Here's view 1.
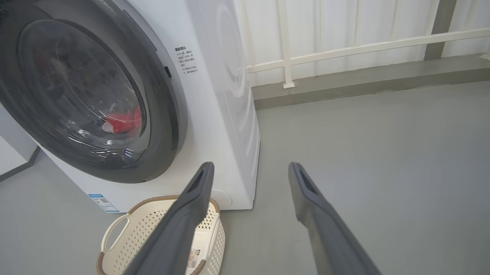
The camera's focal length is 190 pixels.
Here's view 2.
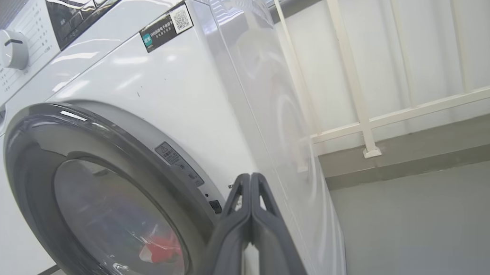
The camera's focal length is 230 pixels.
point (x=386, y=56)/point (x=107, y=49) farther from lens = Point (x=386, y=56).
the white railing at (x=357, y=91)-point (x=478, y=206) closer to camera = Point (x=478, y=206).
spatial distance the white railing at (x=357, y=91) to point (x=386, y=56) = 18.8 cm.
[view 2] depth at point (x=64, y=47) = 30.8 cm.
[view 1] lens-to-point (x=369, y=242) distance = 43.5 cm.
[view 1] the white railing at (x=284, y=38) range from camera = 98.0 cm.
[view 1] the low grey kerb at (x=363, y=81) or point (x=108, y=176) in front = Point (x=108, y=176).
